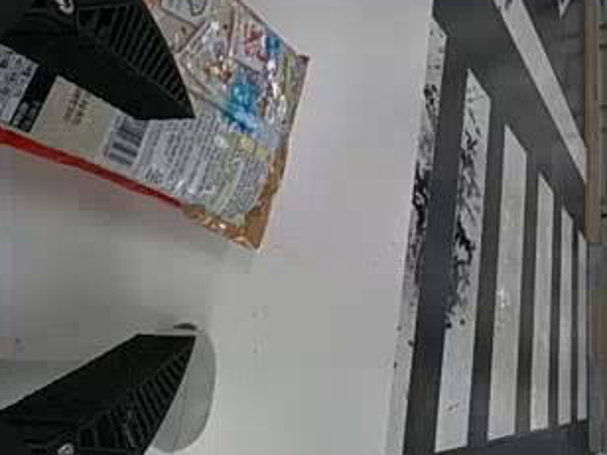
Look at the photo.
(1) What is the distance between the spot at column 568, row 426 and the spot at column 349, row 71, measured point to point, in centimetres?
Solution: The distance is about 508.5 cm.
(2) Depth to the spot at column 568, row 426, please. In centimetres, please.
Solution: Maybe 415.9 cm.
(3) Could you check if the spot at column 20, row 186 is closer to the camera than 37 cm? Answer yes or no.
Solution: Yes.
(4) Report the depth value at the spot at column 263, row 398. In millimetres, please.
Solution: Roughly 360 mm.
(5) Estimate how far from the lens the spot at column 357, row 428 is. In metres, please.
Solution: Somewhere near 0.446 m.
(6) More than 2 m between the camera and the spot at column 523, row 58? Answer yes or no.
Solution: Yes.
